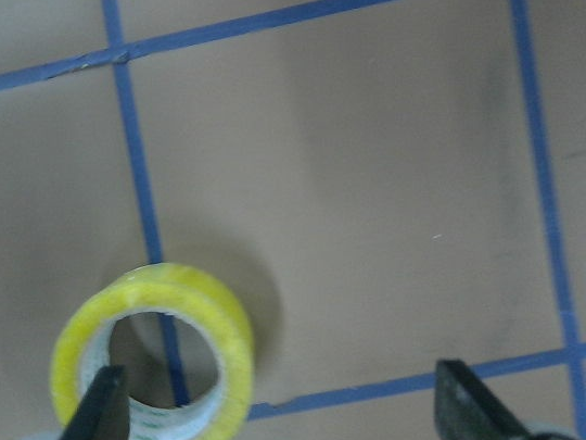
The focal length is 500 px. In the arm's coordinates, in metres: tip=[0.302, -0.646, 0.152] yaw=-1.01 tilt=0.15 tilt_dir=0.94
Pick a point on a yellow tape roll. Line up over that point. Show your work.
Yellow tape roll: at (179, 290)
Spot straight below the gripper: (275, 288)
Gap right in the image ≈ -0.051 m
Gap up in the image ≈ 0.009 m
Image right, in the arm's axes = (cos(yaw), sin(yaw)) = (cos(-1.01), sin(-1.01)) = (0.532, -0.847)
Image up, in the arm's axes = (-sin(yaw), cos(yaw)) = (0.847, 0.532)
Move = gap right × image right + gap up × image up = -0.051 × (0.532, -0.847) + 0.009 × (0.847, 0.532) = (-0.020, 0.048) m
Target = tip + move = (0.302, -0.646) + (-0.020, 0.048) = (0.282, -0.598) m
Distance to move = √((-0.020)² + 0.048²) = 0.052 m
Lined up before moving (within 0.02 m)? 0.052 ≥ 0.02, so no
